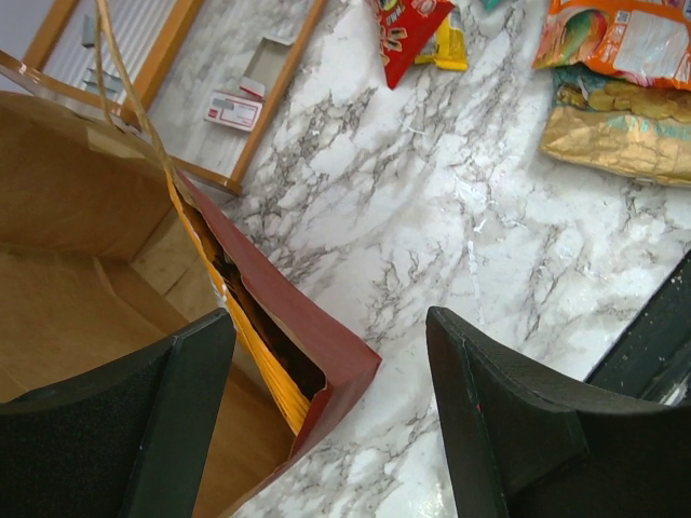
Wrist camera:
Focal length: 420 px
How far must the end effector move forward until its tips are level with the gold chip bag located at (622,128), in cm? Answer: Roughly 28.9cm.
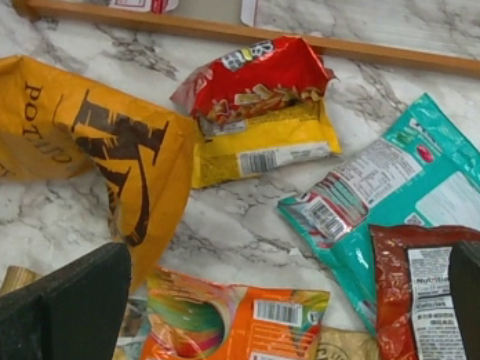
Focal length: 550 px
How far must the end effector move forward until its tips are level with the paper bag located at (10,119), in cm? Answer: Roughly 16.4cm.
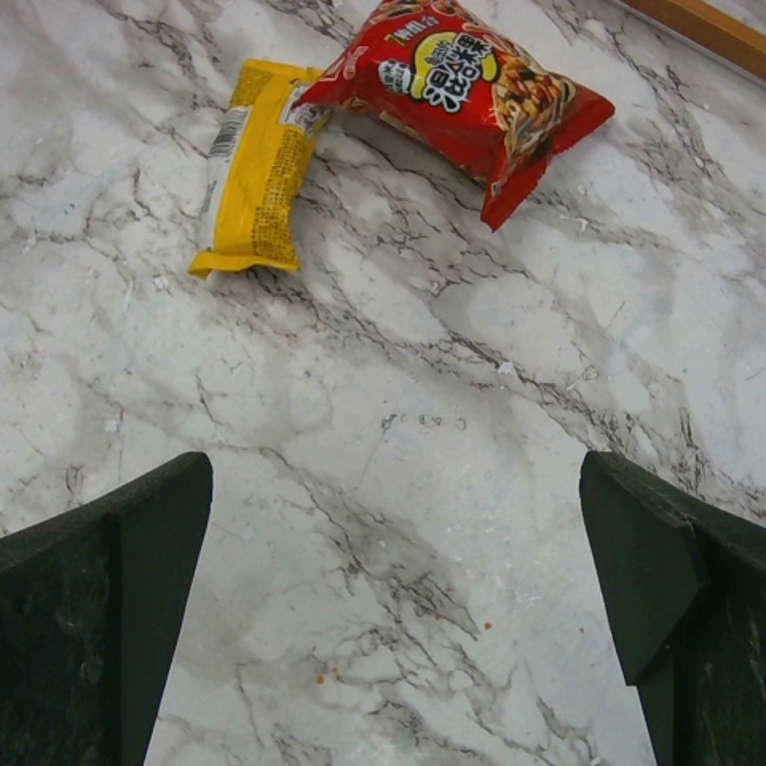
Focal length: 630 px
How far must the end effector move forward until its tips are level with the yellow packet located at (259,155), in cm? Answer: Roughly 18.9cm.
